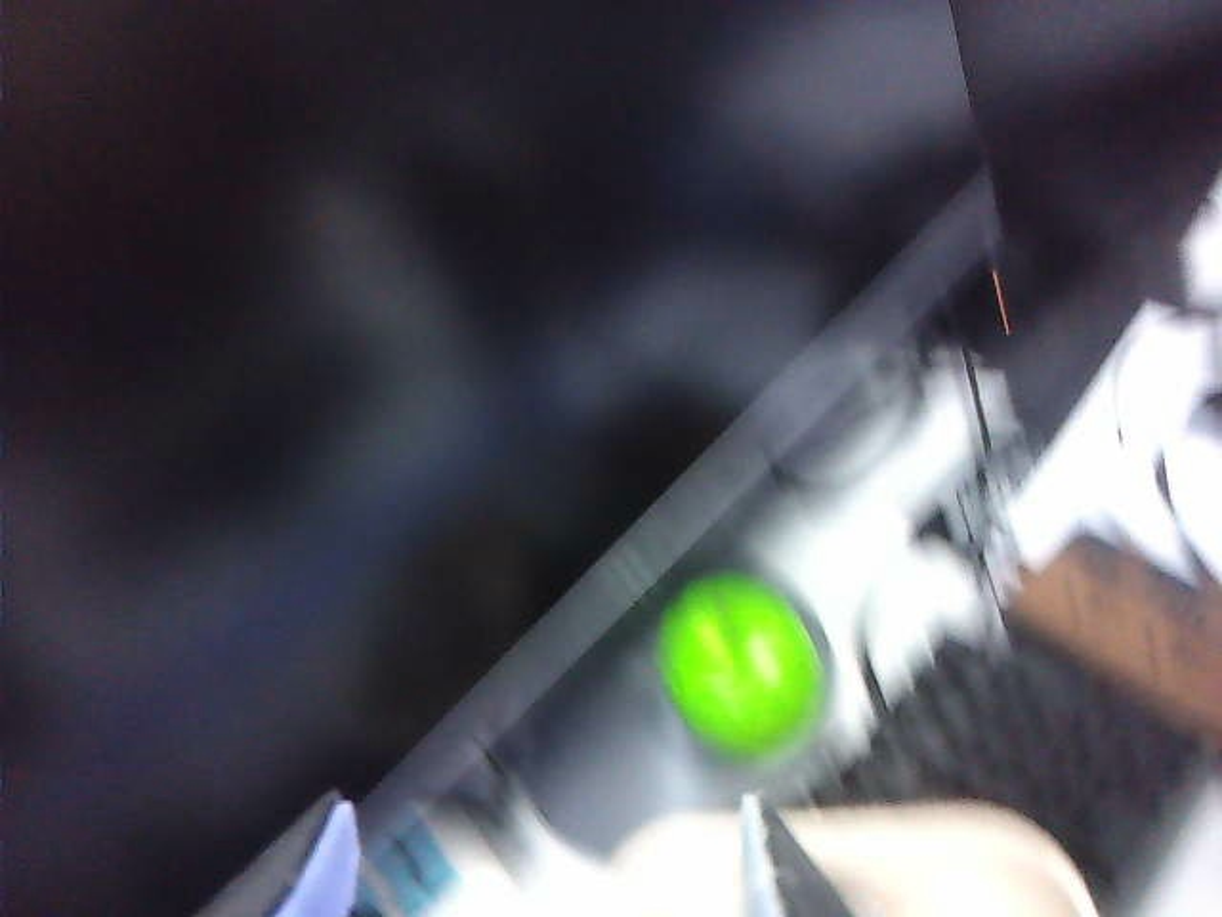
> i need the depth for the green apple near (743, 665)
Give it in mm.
439
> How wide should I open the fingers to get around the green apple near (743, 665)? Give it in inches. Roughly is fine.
3
